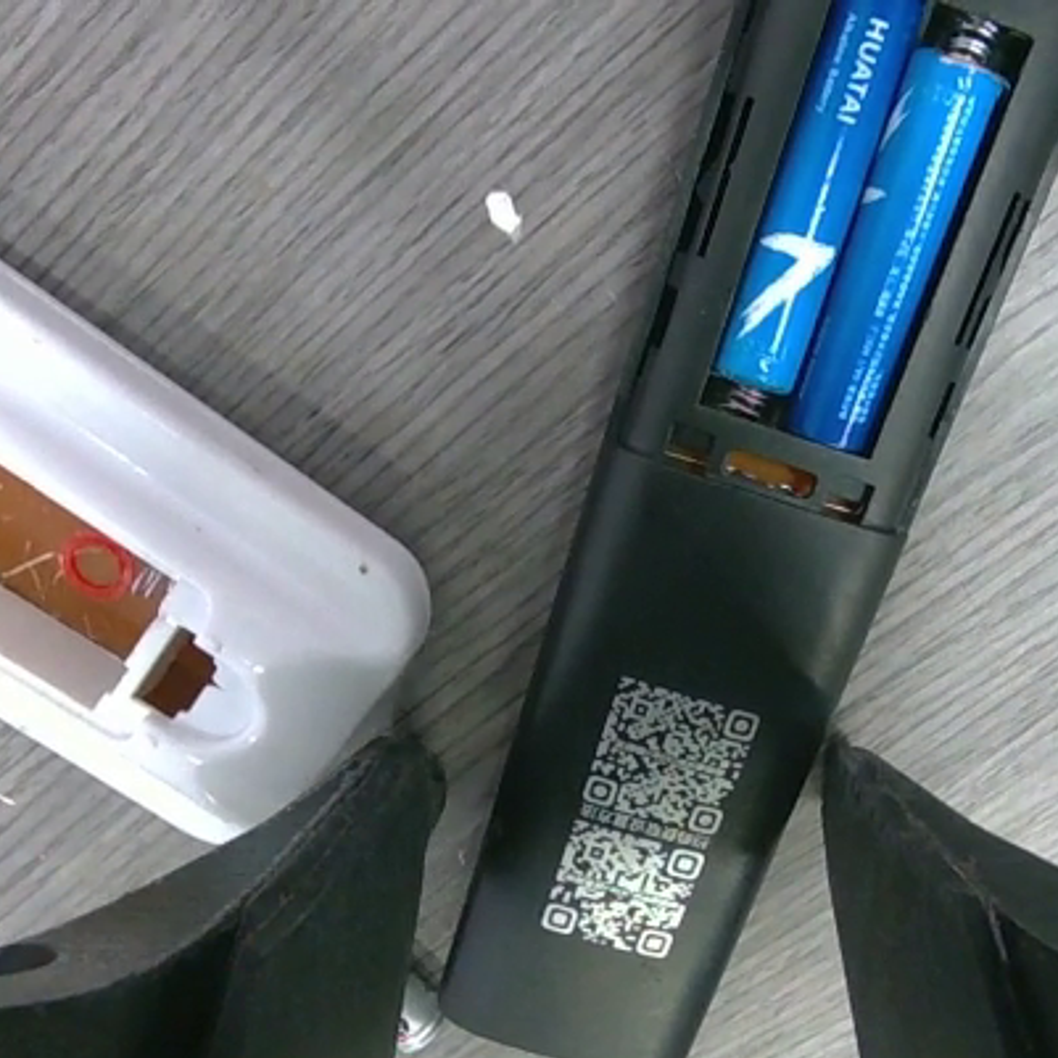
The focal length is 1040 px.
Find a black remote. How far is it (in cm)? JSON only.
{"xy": [674, 658], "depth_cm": 13.3}
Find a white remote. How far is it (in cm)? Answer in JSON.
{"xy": [93, 592], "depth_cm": 13.4}
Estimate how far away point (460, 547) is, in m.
0.140
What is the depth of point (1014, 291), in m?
0.127
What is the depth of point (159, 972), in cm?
6.7
